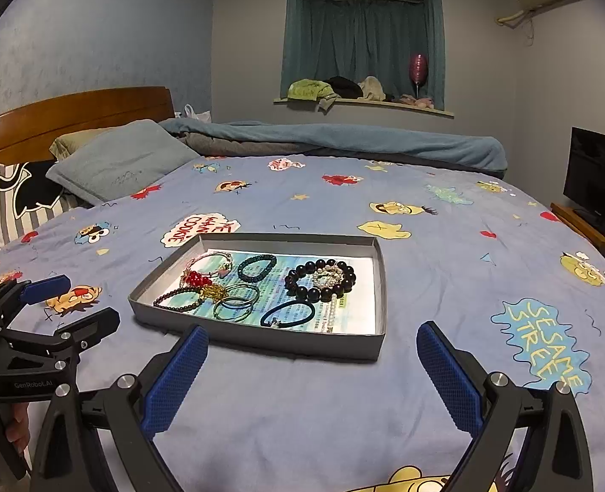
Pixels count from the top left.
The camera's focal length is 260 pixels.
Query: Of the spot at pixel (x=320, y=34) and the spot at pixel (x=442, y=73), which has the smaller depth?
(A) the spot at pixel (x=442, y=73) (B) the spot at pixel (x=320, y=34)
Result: A
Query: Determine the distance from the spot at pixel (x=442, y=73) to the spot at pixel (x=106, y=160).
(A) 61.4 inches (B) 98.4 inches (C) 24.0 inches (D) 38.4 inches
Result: B
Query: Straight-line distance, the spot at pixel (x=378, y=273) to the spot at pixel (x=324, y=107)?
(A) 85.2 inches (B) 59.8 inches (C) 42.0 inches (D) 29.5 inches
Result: A
